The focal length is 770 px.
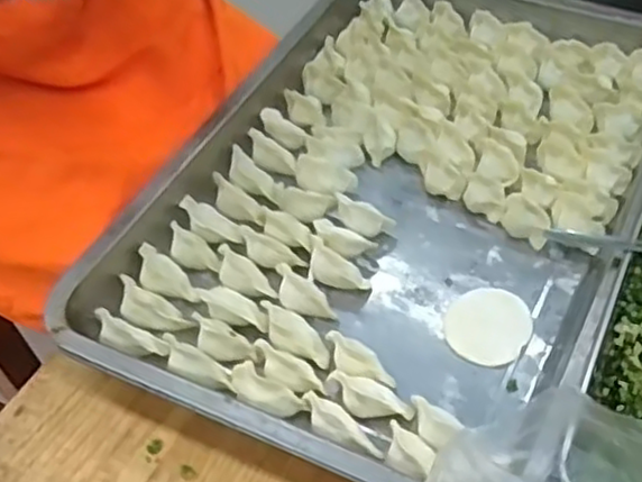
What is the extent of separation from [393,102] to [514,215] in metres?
0.15

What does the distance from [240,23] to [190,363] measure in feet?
1.24

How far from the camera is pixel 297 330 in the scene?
500mm

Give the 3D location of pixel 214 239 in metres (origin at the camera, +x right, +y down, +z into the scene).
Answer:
(-0.076, 0.000, 0.571)

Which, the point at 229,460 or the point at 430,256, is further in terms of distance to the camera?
the point at 430,256

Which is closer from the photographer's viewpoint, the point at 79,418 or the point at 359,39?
the point at 79,418

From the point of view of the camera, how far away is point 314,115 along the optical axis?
0.65m

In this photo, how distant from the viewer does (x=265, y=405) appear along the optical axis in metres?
0.47

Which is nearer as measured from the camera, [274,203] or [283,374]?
[283,374]

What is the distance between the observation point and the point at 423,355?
0.51 m

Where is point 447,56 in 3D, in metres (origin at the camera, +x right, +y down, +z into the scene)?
(0.110, -0.158, 0.672)

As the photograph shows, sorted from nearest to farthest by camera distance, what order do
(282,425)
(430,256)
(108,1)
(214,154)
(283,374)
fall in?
(282,425) < (283,374) < (430,256) < (214,154) < (108,1)

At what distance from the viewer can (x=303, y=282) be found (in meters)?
0.53

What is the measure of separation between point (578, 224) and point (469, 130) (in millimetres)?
131

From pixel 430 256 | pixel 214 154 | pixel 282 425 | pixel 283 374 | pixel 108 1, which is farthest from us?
pixel 108 1

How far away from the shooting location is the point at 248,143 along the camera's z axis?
631 mm

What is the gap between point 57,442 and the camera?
0.50m

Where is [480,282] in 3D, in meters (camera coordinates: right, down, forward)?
(0.113, 0.029, 0.538)

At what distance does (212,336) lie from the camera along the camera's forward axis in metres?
0.51

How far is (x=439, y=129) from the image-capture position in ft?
2.01

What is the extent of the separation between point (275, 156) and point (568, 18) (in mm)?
295

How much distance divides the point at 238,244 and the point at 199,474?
6.64 inches

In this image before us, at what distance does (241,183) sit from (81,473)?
239 millimetres
